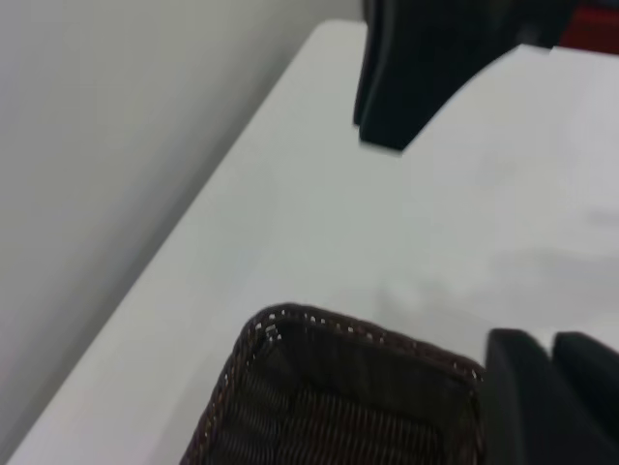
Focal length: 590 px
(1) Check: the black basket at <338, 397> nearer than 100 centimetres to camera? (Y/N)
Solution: Y.
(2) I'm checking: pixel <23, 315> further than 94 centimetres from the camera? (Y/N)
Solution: N.
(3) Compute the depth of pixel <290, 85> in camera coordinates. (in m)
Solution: Roughly 0.884 metres.
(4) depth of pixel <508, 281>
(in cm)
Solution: Roughly 62.1 centimetres.
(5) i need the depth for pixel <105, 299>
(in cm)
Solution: Roughly 79.6 centimetres.
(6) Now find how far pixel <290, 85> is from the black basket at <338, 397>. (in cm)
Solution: Roughly 49.9 centimetres.
